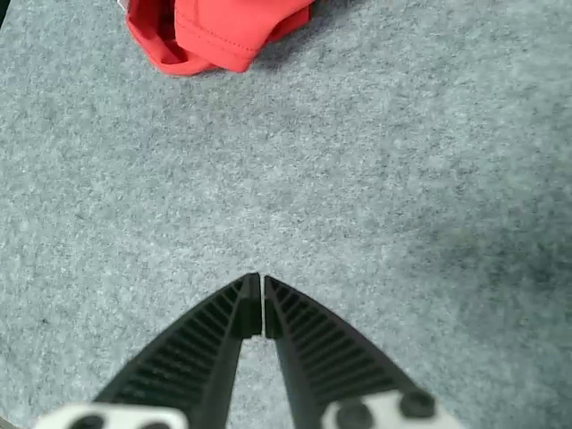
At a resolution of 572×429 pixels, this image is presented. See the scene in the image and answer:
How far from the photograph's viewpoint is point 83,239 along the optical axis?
0.982ft

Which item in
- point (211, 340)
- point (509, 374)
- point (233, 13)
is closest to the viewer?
point (211, 340)

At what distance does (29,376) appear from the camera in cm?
29.4

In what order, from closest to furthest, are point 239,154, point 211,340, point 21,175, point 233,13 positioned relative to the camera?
point 211,340, point 233,13, point 239,154, point 21,175

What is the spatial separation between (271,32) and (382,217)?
133mm

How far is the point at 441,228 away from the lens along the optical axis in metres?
0.220

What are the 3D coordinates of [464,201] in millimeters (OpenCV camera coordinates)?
(97, -7, 219)

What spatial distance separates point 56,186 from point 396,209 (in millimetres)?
258

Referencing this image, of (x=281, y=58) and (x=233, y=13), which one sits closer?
(x=233, y=13)

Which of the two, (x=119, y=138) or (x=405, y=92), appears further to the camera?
(x=119, y=138)

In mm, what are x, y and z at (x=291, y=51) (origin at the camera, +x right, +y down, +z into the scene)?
(5, -109, 268)

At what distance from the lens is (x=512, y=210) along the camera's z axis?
211mm

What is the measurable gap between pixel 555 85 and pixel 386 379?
205mm

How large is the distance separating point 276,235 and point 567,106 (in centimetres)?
17.2

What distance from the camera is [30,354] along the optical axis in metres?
0.297

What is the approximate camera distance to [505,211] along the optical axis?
212 mm

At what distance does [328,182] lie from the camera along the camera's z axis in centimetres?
24.6

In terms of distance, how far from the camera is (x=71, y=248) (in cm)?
30.2

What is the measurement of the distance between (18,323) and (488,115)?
352 mm

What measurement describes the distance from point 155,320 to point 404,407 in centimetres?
22.4

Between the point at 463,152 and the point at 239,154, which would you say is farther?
the point at 239,154

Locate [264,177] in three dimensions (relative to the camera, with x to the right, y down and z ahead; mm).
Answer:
(-13, -24, 260)

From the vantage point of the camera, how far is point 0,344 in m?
0.308
